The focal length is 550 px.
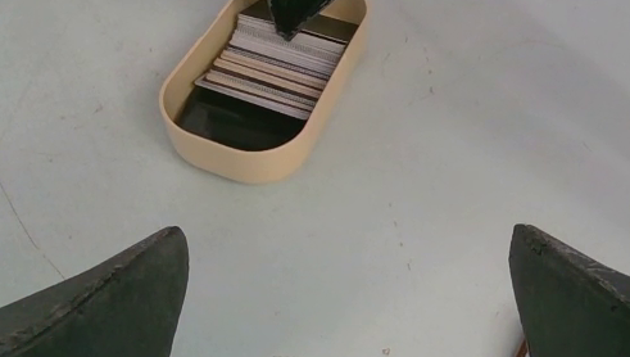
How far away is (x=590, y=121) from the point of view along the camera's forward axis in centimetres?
42.4

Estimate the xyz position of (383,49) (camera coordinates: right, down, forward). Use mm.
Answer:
(58, -108, 459)

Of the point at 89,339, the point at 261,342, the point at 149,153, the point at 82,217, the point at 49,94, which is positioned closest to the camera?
the point at 89,339

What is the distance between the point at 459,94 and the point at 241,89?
17.2cm

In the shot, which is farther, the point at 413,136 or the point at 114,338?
the point at 413,136

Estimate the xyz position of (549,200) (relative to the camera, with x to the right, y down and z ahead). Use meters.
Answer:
(0.167, 0.016, 0.380)

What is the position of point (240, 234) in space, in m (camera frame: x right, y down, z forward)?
(-0.047, 0.036, 0.359)

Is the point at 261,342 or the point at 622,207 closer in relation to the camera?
the point at 261,342

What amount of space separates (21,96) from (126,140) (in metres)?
0.089

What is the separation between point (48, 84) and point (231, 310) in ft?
0.753

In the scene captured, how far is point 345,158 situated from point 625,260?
0.203m

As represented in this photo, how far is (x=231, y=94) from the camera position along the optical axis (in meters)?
0.386

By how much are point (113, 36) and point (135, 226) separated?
179 mm

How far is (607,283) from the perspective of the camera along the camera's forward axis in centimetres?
9.6

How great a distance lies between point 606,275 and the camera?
3.97 inches

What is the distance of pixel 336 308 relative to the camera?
0.333 meters

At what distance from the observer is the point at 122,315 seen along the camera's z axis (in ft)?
0.360

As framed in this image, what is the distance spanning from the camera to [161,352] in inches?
5.16

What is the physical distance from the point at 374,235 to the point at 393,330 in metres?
0.064

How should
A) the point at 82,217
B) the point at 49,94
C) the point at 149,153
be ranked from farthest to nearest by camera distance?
the point at 49,94
the point at 149,153
the point at 82,217

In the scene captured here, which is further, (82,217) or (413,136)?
(413,136)

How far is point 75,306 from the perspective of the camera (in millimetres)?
94

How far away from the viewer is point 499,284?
1.129ft
